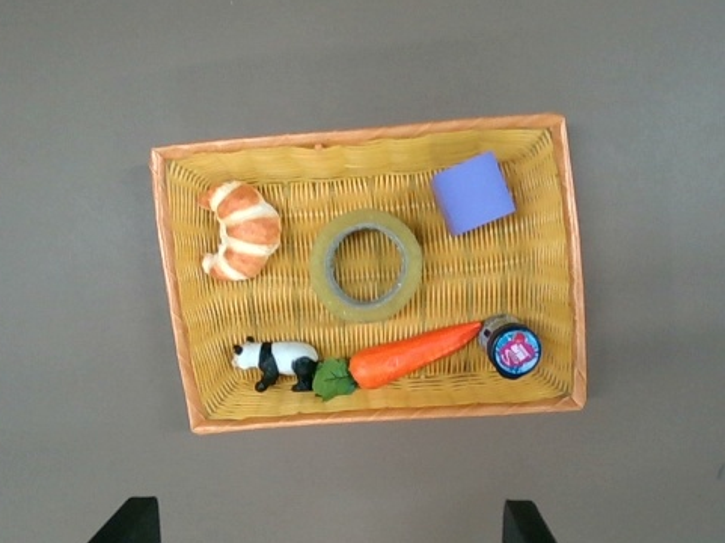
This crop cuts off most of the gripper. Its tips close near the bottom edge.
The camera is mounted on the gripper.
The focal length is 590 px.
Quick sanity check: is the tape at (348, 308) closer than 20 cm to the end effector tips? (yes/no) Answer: no
